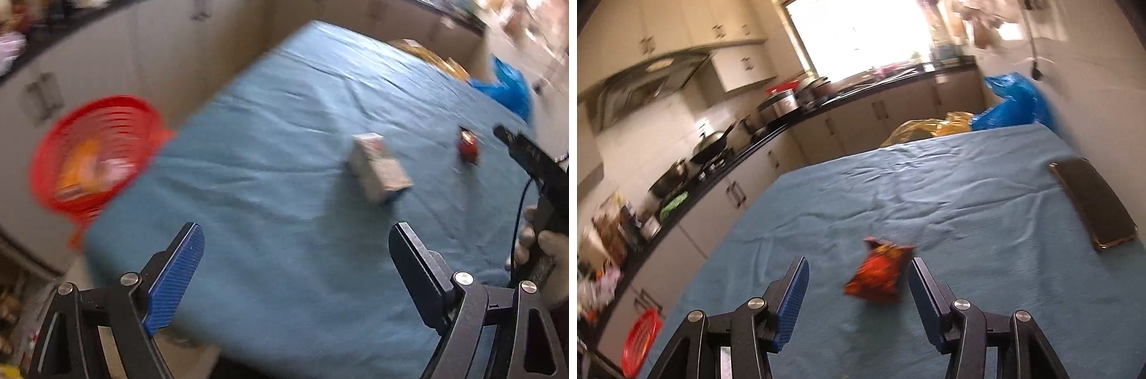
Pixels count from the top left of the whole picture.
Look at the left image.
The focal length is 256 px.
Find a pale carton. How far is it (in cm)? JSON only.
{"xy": [377, 169], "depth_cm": 26.2}
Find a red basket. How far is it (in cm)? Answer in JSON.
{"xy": [90, 149], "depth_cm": 28.8}
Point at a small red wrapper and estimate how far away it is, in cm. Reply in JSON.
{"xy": [468, 148], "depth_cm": 34.7}
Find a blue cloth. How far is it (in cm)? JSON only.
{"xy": [257, 211], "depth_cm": 24.1}
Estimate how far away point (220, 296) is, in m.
0.179
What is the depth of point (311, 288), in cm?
19.8
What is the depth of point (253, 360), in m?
0.151
